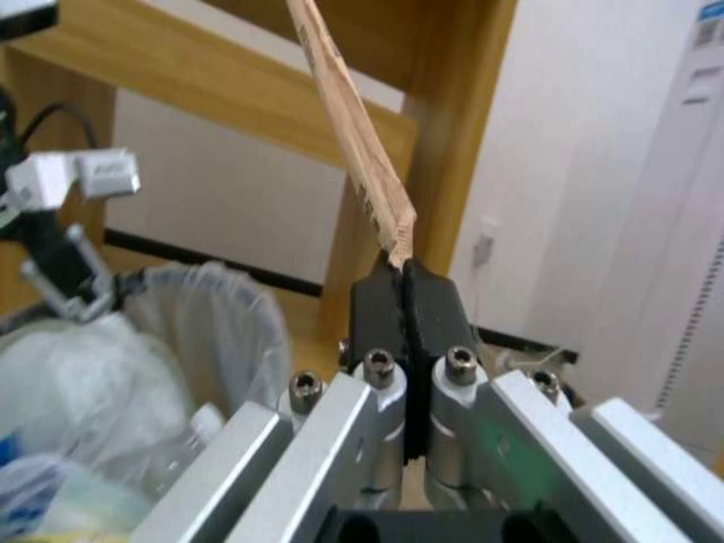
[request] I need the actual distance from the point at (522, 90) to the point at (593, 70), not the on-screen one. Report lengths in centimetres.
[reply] About 33.3 cm, straight-line.
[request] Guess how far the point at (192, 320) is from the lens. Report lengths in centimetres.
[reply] The point at (192, 320) sits about 34.9 cm away.
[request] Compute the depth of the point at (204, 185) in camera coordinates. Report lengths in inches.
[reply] It's about 48.9 in away.
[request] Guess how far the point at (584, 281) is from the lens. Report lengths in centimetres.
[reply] It's roughly 175.1 cm from the lens.
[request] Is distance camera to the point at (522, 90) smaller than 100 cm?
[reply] Nope
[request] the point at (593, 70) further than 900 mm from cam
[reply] Yep
